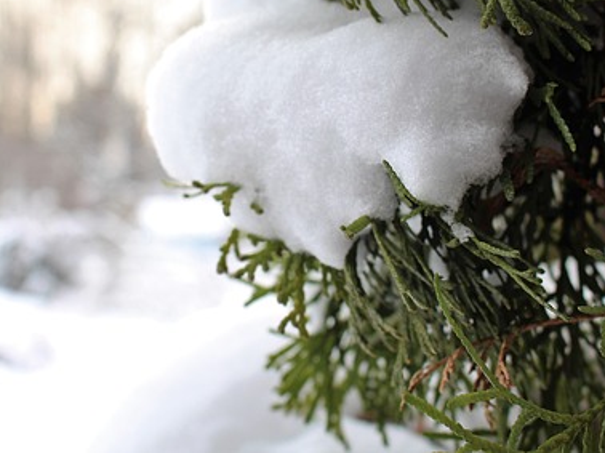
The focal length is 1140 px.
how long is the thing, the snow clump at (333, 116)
Roughly 14.0 centimeters.
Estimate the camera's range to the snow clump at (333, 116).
Roughly 42.7 centimeters.
